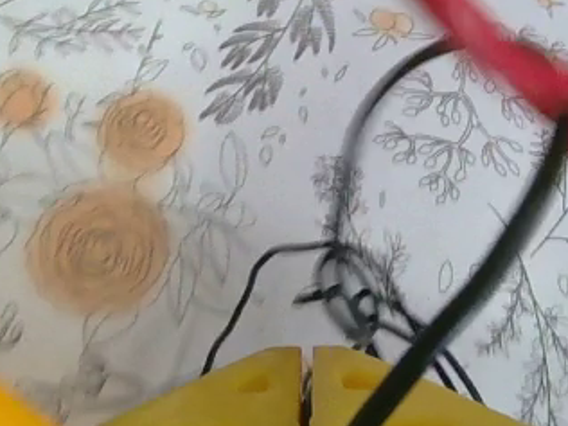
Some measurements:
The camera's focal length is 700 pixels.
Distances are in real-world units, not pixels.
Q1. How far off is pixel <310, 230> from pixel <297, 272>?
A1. 1.4 centimeters.

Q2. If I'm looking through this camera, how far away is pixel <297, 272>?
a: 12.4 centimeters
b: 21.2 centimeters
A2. b

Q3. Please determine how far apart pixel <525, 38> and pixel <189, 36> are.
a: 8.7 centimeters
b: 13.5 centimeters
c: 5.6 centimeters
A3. b

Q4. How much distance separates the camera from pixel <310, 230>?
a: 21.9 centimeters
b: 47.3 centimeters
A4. a

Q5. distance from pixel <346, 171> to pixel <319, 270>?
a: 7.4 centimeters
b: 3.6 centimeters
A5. b

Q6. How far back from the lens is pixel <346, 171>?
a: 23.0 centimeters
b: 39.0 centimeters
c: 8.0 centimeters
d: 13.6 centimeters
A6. a

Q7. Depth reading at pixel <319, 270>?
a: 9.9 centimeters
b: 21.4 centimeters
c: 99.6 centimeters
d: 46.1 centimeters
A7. b

